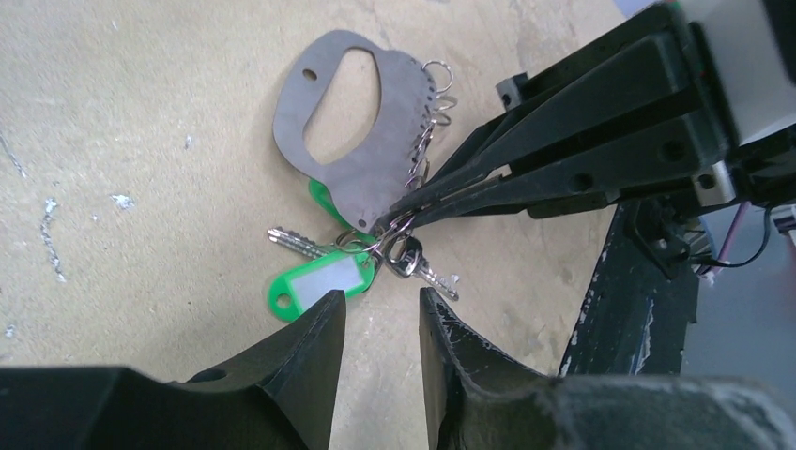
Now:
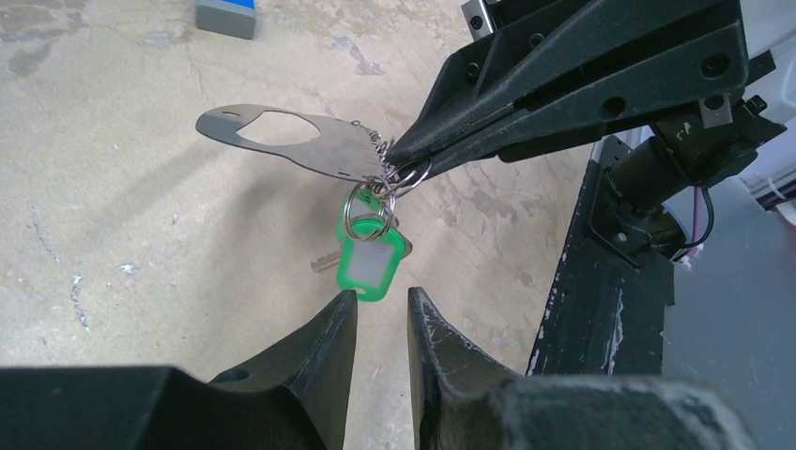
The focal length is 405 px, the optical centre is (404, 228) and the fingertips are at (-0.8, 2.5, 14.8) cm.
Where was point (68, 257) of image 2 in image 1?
[40, 172]
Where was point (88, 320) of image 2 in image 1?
[64, 264]
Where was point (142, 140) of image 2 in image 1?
[151, 24]
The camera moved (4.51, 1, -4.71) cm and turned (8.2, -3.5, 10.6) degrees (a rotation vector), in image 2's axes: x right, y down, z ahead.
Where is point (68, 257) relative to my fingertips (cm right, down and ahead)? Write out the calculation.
Same point in image 1: (40, 172)
Lens distortion: small
Without the rotation = (40, 172) rotated by (-8.2, 3.5, -10.6) degrees = (83, 294)
Parallax in y = 294 − 257 = 37 px
Pixels from centre = 294 − 228 = 66 px
Depth = (focal length × move down − pixels from centre × move ahead) ÷ parallax = (405 × 1 − 66 × (-4.71)) ÷ 37 = (405 − (-310.86)) ÷ 37 = 715.86 ÷ 37 = 19.3 cm
Right of the camera ≈ -16.2 cm
Down from the camera ≈ 1.4 cm
Offset = (right, down, depth) − fingertips = (-16.2, 1.4, 19.3) − (-0.8, 2.5, 14.8) = (-15.4, -1.1, 4.5) cm
Between the fingers? no
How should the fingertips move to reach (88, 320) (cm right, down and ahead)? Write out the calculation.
Same point in image 1: (64, 264)
Lens distortion: small
Without the rotation = (64, 264) rotated by (-8.2, 3.5, -10.6) degrees = (111, 380)
Parallax in y = 380 − 320 = 60 px
Pixels from centre = 380 − 228 = 152 px
Depth = (focal length × move down − pixels from centre × move ahead) ÷ parallax = (405 × 1 − 152 × (-4.71)) ÷ 60 = (405 − (-715.92)) ÷ 60 = 1120.92 ÷ 60 = 18.7 cm
Right of the camera ≈ -14.8 cm
Down from the camera ≈ 4.3 cm
Offset = (right, down, depth) − fingertips = (-14.8, 4.3, 18.7) − (-0.8, 2.5, 14.8) = (-14.0, 1.8, 3.9) cm
Between the fingers? no
